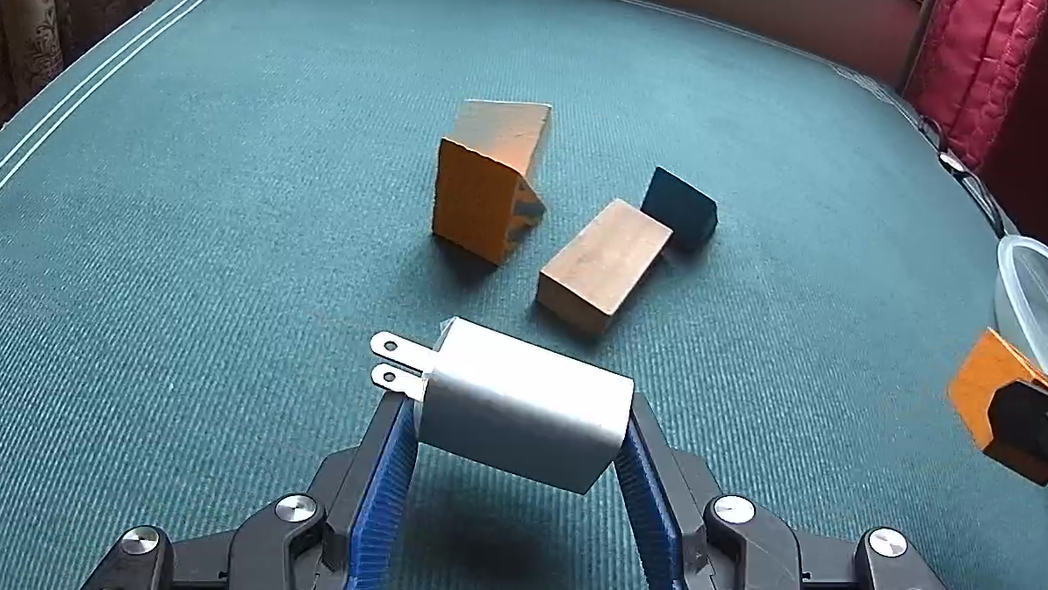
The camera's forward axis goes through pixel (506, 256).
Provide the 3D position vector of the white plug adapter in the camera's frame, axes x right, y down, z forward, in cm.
(0.3, 3.1, 10.5)

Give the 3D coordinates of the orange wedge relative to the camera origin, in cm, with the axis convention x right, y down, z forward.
(-0.7, -2.4, 17.4)

